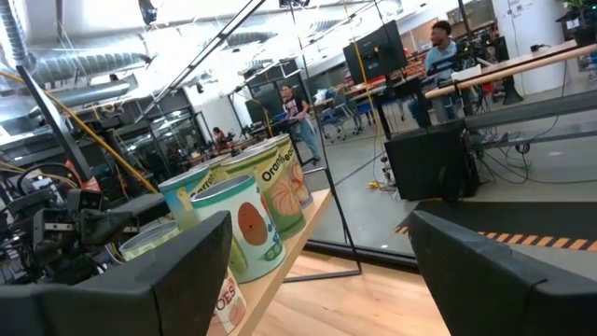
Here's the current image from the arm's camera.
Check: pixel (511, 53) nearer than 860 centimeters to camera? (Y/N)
Y.
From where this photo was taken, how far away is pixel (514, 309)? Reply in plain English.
From where the picture was taken, pixel (514, 309) is about 6 centimeters away.
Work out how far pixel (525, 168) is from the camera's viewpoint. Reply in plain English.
In camera coordinates, pixel (525, 168) has a depth of 240 centimeters.
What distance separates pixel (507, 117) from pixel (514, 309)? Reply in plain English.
The 3D distance between pixel (507, 117) and pixel (514, 309) comes to 267 centimeters.
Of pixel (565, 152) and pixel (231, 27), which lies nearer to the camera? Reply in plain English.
Depth-wise, of pixel (565, 152) and pixel (231, 27), the nearer is pixel (565, 152).
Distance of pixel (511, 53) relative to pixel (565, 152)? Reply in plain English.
Taking depth into account, pixel (565, 152) and pixel (511, 53) are 182 centimeters apart.
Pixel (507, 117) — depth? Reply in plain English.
Pixel (507, 117) is at a depth of 222 centimeters.
